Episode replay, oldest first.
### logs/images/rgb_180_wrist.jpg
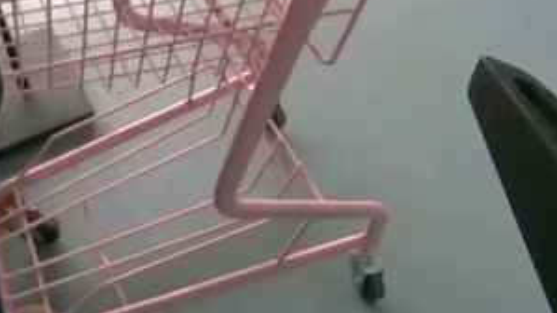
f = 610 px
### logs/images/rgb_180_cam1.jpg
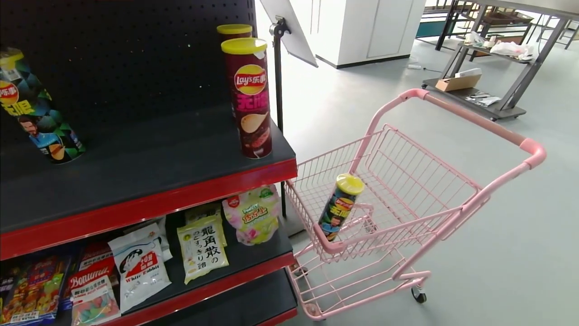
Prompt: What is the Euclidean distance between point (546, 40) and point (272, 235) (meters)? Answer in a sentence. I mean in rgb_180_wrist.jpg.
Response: The vector from point (546, 40) to point (272, 235) has a length of 0.84 m.

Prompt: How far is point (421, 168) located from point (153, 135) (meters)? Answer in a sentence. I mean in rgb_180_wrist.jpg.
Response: The direct distance between point (421, 168) and point (153, 135) works out to 0.53 m.

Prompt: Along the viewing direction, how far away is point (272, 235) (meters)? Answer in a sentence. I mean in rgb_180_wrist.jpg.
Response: The scene depth at point (272, 235) is 1.11 m.

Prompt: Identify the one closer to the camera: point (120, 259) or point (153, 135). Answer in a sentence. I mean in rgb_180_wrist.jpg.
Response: Out of point (120, 259) and point (153, 135), closest to the camera is point (120, 259).

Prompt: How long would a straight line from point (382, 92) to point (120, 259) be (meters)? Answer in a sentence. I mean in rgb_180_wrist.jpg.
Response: The 3D distance between point (382, 92) and point (120, 259) comes to 0.65 m.

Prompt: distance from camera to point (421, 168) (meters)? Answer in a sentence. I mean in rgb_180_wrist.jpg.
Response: The distance from the camera to point (421, 168) is 1.25 m.

